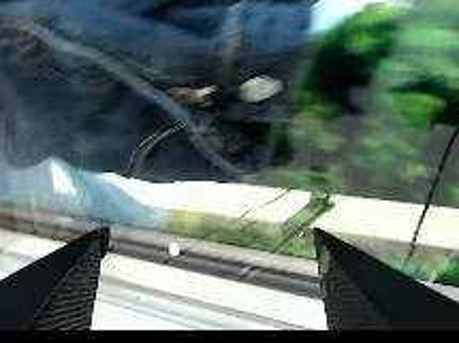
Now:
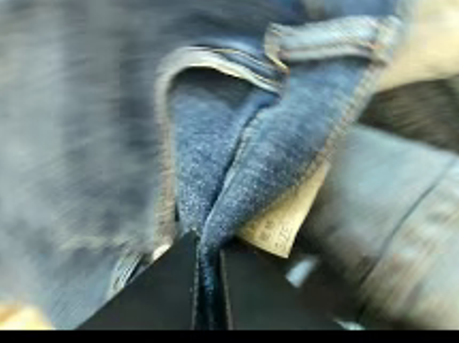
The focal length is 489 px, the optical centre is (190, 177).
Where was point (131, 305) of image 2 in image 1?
on the gripper
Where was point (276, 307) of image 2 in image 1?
on the gripper
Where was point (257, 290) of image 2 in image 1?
on the gripper
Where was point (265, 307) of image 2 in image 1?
on the gripper
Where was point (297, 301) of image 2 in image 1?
on the gripper
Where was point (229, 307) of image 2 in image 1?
on the gripper
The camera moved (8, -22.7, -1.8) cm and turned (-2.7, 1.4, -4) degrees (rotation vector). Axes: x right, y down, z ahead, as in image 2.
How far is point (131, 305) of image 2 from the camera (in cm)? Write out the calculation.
Match in image 1: it moves with the camera, so can't triangulate
Depth ~ 11.0 cm
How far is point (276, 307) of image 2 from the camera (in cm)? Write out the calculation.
Match in image 1: it moves with the camera, so can't triangulate
Depth ~ 10.9 cm
